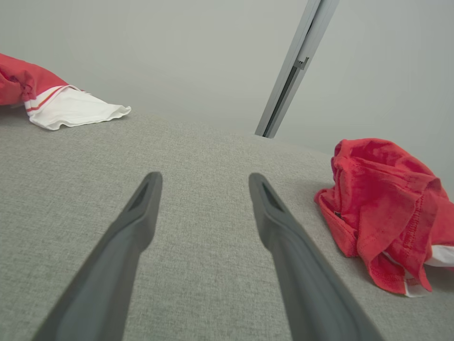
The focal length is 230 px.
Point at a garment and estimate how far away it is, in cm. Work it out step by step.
Location: (383, 198)
Opposite edges: (362, 260), (443, 187)
Span in the image = √((443 − 362)² + (260 − 187)²) = 109 px
Real span ≈ 9.9 cm
Distance = focal length × real span / span in the image = 230 × 9.9 / 109 = 20.9 cm
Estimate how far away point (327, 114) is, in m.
0.739
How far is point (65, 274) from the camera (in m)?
0.160
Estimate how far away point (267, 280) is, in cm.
19.2
